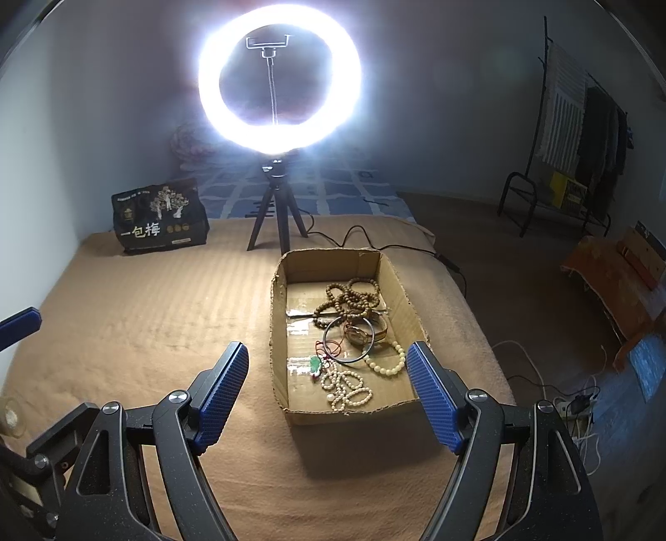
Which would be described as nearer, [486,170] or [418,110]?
[418,110]

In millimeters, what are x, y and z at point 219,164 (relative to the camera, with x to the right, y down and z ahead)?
(-514, -526, 1044)

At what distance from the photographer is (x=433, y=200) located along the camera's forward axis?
1672mm

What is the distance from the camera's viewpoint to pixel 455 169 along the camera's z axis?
5.280 ft

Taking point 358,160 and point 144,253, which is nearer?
point 144,253

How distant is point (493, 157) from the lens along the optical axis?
1.509 meters

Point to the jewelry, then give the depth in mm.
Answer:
[352, 337], 338 mm

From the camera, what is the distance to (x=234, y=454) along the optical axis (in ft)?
0.714

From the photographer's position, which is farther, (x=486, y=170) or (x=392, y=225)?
(x=486, y=170)

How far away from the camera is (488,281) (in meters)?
1.010

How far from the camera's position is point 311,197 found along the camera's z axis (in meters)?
0.780

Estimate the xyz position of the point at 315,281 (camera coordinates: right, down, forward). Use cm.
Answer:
(-2.2, 0.8, 43.6)

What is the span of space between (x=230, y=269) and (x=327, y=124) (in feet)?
1.024

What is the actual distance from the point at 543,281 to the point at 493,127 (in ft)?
3.878

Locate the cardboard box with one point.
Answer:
(277, 333)

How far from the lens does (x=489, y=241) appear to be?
1.284 meters

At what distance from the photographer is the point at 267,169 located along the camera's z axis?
40.3cm

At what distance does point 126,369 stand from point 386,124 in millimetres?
1774

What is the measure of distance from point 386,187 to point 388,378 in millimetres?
760
